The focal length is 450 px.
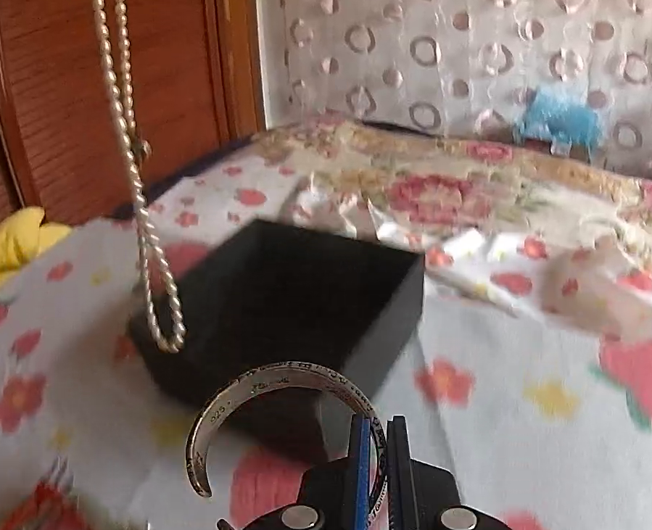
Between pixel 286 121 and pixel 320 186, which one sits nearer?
pixel 320 186

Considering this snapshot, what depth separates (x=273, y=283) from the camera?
0.320 m

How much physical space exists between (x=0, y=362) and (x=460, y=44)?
1.989m

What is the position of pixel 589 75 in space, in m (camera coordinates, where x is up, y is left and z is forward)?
(0.858, -1.091, 1.554)

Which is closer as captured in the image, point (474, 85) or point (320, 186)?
point (320, 186)

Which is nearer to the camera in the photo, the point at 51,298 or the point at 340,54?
the point at 51,298

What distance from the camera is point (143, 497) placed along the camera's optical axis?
199 millimetres

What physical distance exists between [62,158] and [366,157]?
0.835 metres

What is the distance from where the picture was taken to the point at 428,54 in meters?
1.841

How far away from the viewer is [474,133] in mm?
1946

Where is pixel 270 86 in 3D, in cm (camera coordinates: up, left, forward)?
(97.4, 32.0, 229.2)

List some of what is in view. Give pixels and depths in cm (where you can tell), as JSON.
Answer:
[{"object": "wooden wardrobe", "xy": [40, 72], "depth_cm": 77.0}, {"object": "pearl necklace", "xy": [140, 143]}, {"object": "floral sheet", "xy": [562, 483], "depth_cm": 18.0}, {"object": "silver open cuff bracelet", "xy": [250, 393]}, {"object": "open black box", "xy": [285, 303], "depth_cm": 31.6}]

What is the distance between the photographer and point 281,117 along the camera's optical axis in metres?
2.374

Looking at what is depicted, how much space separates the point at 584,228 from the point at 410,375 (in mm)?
860

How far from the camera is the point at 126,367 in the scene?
0.924 feet

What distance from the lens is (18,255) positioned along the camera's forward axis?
1.923ft

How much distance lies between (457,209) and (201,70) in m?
0.856

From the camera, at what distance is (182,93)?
1.187m
